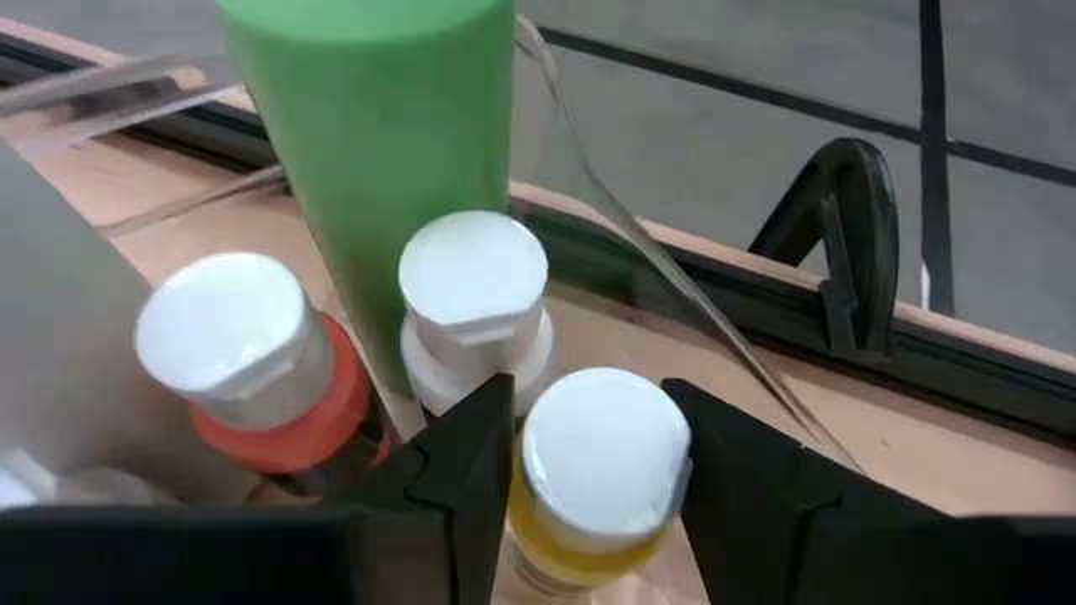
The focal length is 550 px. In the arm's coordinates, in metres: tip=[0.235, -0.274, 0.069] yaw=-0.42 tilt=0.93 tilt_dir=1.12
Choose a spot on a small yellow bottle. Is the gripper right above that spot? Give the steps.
Small yellow bottle: pixel (602, 464)
Spot straight below the gripper: (591, 398)
Offset right in the picture ≈ -0.003 m
Offset up in the picture ≈ -0.019 m
Picture right, in the arm's axes = (cos(yaw), sin(yaw)) = (cos(-0.42), sin(-0.42)) = (0.913, -0.408)
Picture up, in the arm's axes = (-sin(yaw), cos(yaw)) = (0.408, 0.913)
Move = offset right × picture right + offset up × picture up = -0.003 × (0.913, -0.408) + (-0.019) × (0.408, 0.913) = (-0.010, -0.016) m
Target = tip + move = (0.235, -0.274) + (-0.010, -0.016) = (0.225, -0.290) m
Length of the move = √((-0.010)² + (-0.016)²) = 0.019 m
Lined up (within 0.02 m)? 0.019 < 0.02, so yes
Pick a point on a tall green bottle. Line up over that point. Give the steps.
Tall green bottle: pixel (379, 74)
Spot straight below the gripper: (591, 398)
Offset right in the picture ≈ -0.036 m
Offset up in the picture ≈ 0.027 m
Picture right, in the arm's axes = (cos(yaw), sin(yaw)) = (cos(-0.42), sin(-0.42)) = (0.913, -0.408)
Picture up, in the arm's axes = (-sin(yaw), cos(yaw)) = (0.408, 0.913)
Move = offset right × picture right + offset up × picture up = -0.036 × (0.913, -0.408) + 0.027 × (0.408, 0.913) = (-0.022, 0.039) m
Target = tip + move = (0.235, -0.274) + (-0.022, 0.039) = (0.213, -0.235) m
Length of the move = √((-0.022)² + 0.039²) = 0.045 m
Lined up already (within 0.02 m)? 0.045 ≥ 0.02, so no
